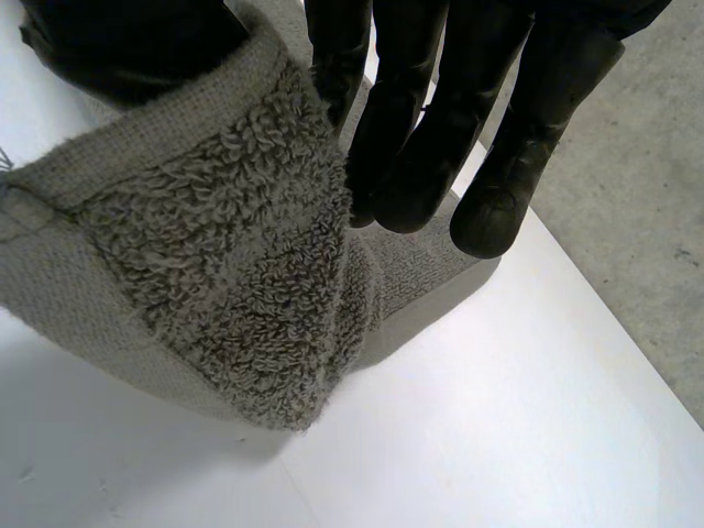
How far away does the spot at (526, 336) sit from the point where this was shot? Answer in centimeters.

35.0 cm.

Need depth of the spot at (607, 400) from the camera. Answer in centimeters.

Looks like 38.9 cm.

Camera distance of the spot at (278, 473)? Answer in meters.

I'd say 0.157 m.

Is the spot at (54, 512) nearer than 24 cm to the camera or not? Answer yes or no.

Yes

